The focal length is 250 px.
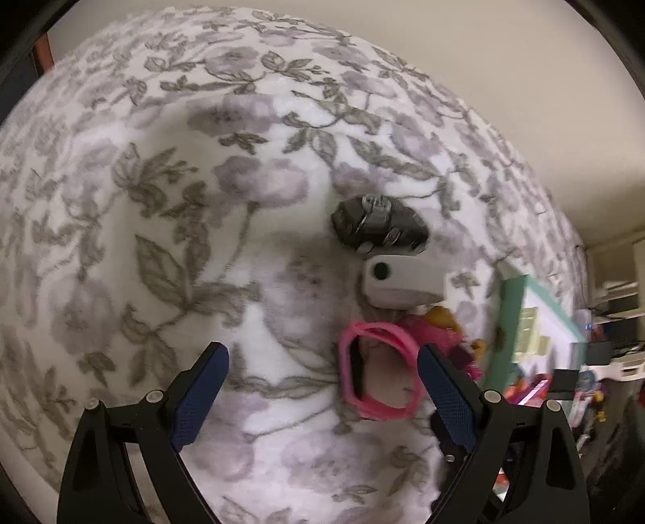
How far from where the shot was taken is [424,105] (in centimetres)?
23.4

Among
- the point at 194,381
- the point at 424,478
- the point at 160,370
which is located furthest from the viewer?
the point at 424,478

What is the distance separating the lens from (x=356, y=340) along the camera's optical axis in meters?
0.145

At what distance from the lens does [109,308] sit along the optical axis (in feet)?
0.383

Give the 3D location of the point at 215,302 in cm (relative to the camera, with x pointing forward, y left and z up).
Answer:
(13.9, 6.4, -1.6)

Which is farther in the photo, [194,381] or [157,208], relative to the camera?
[157,208]

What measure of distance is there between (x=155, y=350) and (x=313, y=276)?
0.113 meters

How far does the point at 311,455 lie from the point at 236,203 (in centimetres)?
17.6

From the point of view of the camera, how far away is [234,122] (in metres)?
0.164

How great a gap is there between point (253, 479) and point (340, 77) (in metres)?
0.372

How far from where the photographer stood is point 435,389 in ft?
0.287

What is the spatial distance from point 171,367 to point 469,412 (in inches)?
6.02

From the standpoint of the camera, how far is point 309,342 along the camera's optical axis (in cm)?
15.0

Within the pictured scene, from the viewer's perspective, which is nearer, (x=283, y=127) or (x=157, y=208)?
(x=157, y=208)

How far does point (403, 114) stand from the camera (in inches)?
8.53

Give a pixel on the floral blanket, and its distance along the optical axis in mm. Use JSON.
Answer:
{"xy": [161, 241], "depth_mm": 135}

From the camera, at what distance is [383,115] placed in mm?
207

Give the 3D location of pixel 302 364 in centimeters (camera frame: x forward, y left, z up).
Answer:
(14.6, 1.2, -5.4)

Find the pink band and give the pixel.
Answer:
[383,410]
